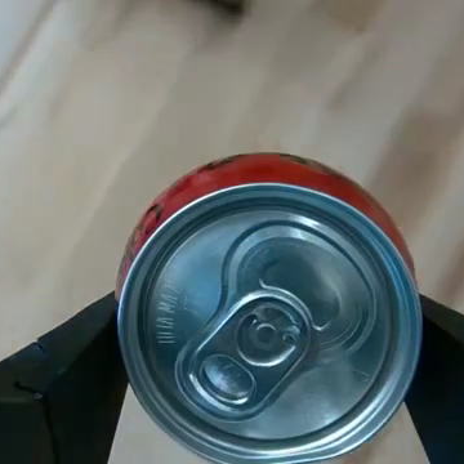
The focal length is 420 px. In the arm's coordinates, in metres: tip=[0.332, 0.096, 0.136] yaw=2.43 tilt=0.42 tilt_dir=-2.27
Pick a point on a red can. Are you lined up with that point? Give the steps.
Red can: pixel (250, 168)
Where the gripper would land: (259, 308)
Offset right in the picture ≈ -0.003 m
Offset up in the picture ≈ 0.029 m
Picture right, in the arm's axes = (cos(yaw), sin(yaw)) = (cos(2.43), sin(2.43)) = (-0.757, 0.653)
Picture up, in the arm's axes = (-sin(yaw), cos(yaw)) = (-0.653, -0.757)
Move = offset right × picture right + offset up × picture up = -0.003 × (-0.757, 0.653) + 0.029 × (-0.653, -0.757) = (-0.017, -0.024) m
Goal = tip + move = (0.332, 0.096) + (-0.017, -0.024) = (0.315, 0.072) m
Distance to move = √((-0.017)² + (-0.024)²) = 0.029 m
Lined up (within 0.02 m)? 0.029 ≥ 0.02, so no
